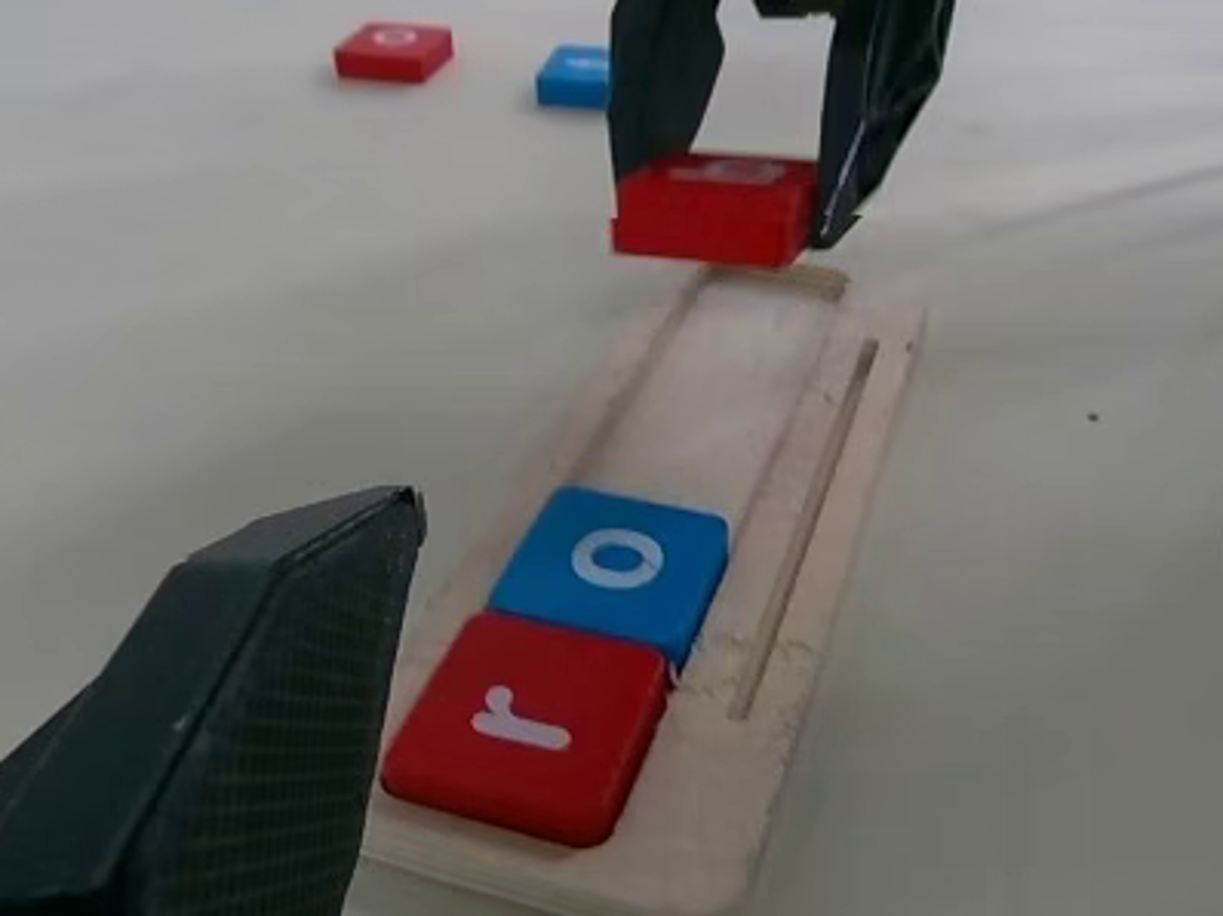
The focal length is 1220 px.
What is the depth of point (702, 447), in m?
0.250
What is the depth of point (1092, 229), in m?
0.346
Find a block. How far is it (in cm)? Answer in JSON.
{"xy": [523, 739], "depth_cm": 17.4}
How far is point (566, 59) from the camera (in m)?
0.388
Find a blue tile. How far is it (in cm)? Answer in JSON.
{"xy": [573, 78], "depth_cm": 38.5}
